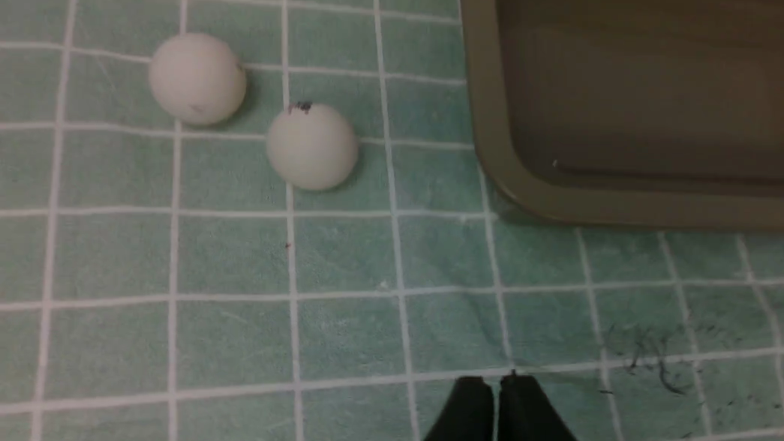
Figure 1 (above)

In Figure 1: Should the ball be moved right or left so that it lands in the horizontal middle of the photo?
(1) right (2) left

1

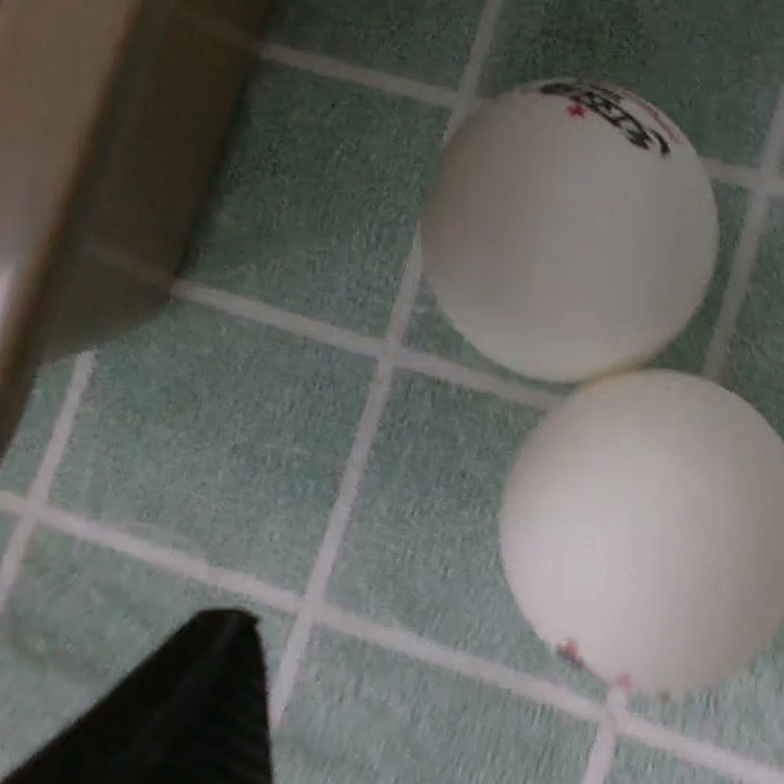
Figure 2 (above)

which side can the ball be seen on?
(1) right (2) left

1

